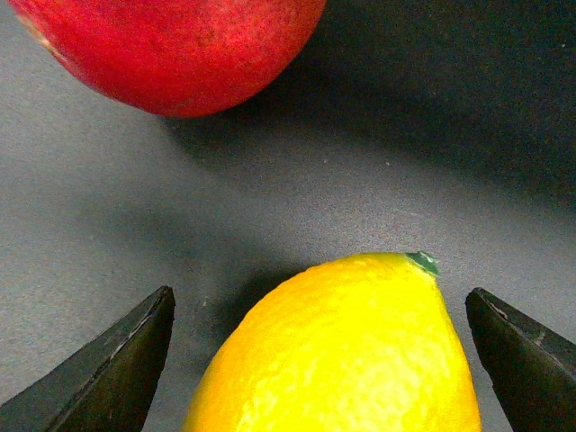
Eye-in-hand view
Tool tip up/down in camera frame to the red apple at (172,46): up
the lemon at (342,352) from gripper fingertips: 35 mm
lateral gap to the red apple at (172,46): 31 mm left
